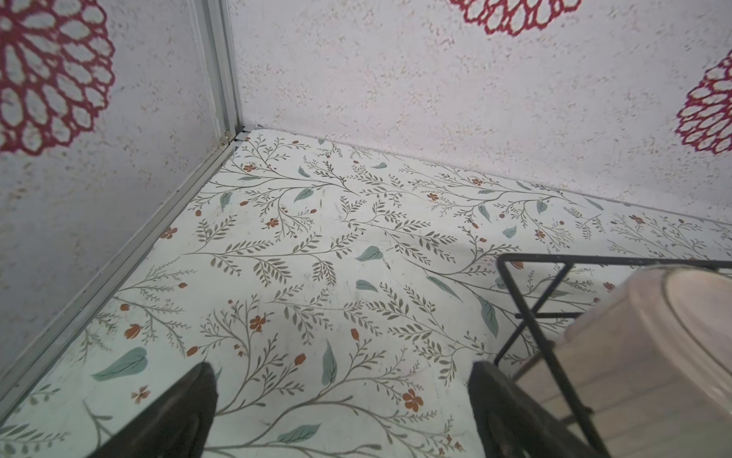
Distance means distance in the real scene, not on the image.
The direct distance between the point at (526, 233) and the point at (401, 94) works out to 10.3 inches.
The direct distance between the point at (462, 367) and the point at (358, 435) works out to 4.0 inches.
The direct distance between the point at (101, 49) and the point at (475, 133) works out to 19.1 inches.
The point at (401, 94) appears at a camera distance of 16.7 inches.
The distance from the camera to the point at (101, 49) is 9.4 inches.
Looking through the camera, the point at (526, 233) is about 14.6 inches away.
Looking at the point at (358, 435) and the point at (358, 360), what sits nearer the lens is the point at (358, 435).
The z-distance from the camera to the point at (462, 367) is 9.4 inches.
